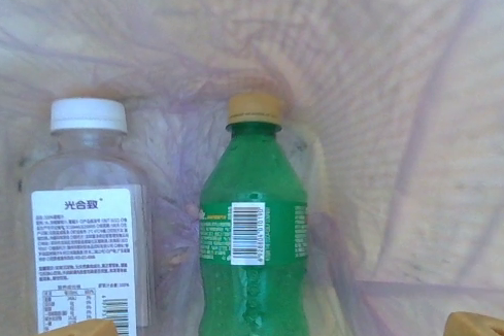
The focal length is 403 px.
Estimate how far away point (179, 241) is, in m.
0.26
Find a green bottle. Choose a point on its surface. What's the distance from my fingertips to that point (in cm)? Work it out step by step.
Where the fingertips would meet: at (277, 332), depth ≈ 9.4 cm
Green bottle: at (254, 291), depth ≈ 20.4 cm
Forward = object depth - fingertip depth = 20.4 - 9.4 = 11.0 cm
Right of the fingertips ≈ -1.1 cm
Down from the fingertips ≈ 2.0 cm
Total distance = √(forward² + right² + down²) = √(11.0² + (-1.1)² + 2.0²) = 11.2 cm
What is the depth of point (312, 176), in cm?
27.0
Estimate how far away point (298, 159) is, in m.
0.27
